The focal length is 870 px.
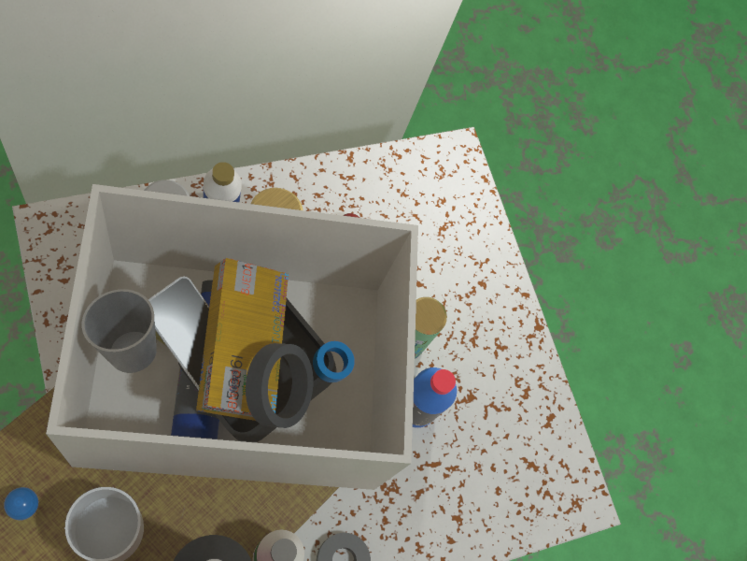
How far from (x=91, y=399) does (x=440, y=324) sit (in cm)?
47.5

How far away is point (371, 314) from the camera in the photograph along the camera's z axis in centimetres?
128.5

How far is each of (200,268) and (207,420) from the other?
0.775 feet

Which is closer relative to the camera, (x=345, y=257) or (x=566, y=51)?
(x=345, y=257)

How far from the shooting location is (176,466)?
1.088 metres

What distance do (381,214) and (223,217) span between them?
0.328 m

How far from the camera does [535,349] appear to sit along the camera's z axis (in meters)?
1.319

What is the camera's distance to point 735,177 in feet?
8.812

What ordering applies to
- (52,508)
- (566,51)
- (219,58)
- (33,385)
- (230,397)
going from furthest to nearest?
(566,51) → (33,385) → (219,58) → (52,508) → (230,397)

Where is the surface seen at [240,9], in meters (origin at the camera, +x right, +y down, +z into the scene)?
(-0.193, -0.393, 1.268)

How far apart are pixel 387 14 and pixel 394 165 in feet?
0.784

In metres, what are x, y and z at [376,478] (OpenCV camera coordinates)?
(0.004, 0.250, 1.104)

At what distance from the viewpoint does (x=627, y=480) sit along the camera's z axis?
7.438ft

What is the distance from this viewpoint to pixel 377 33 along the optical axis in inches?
56.20

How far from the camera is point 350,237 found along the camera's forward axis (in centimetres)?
112.8

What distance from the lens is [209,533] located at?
3.728 ft

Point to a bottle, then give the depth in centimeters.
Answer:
(432, 395), 112.7 centimeters

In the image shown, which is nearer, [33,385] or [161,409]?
[161,409]
